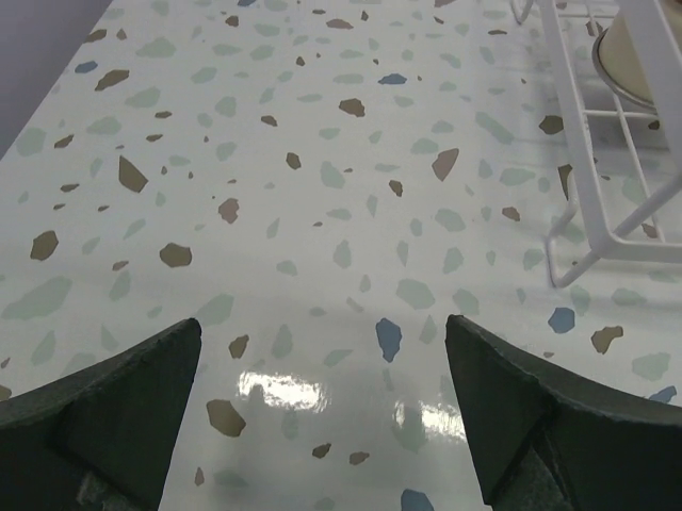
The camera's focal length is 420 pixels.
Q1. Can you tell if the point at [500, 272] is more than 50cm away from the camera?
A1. No.

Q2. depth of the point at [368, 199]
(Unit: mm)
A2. The distance between the lens and the point at [368, 199] is 243mm.

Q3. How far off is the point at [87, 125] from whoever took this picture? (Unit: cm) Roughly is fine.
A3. From the lens, the point at [87, 125] is about 27cm away.

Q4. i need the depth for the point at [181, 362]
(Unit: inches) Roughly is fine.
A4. The point at [181, 362] is at a depth of 5in.

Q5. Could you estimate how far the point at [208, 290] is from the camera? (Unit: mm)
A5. The point at [208, 290] has a depth from the camera of 217mm.

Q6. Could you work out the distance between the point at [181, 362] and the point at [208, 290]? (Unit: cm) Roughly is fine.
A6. Between the point at [181, 362] and the point at [208, 290], the distance is 9cm.

